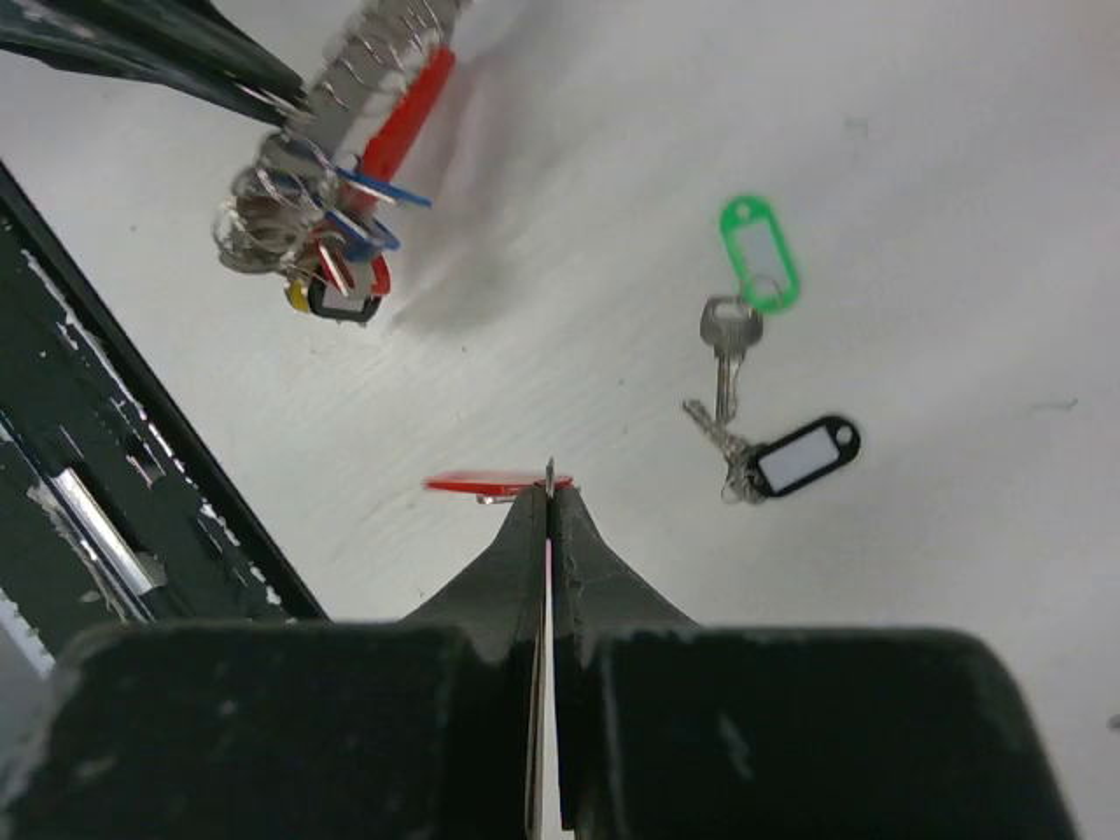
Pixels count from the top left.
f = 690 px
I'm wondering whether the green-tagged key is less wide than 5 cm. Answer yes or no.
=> yes
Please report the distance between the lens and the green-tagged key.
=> 27.4 cm
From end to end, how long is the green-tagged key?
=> 4.8 cm
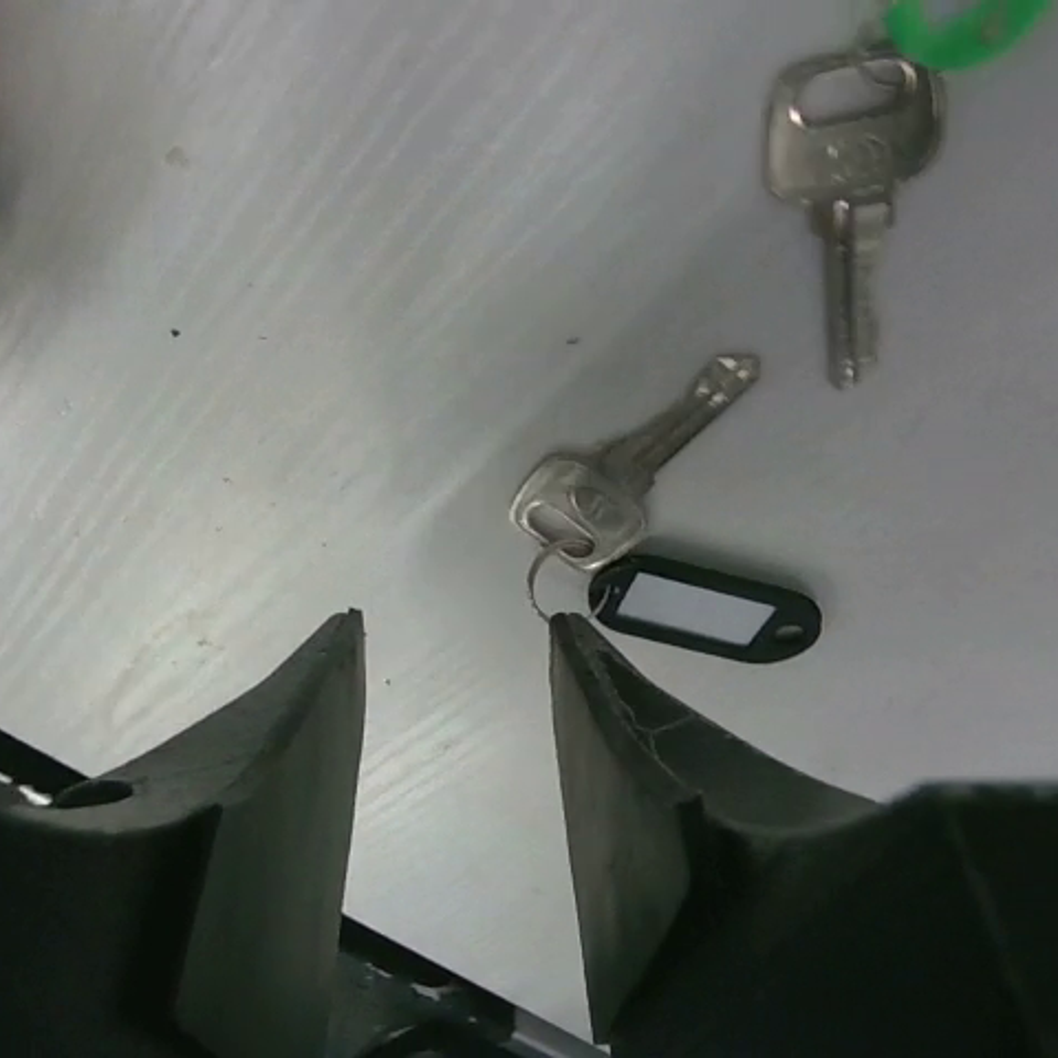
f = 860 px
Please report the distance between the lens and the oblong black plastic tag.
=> 17.6 cm
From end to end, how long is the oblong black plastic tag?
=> 4.8 cm
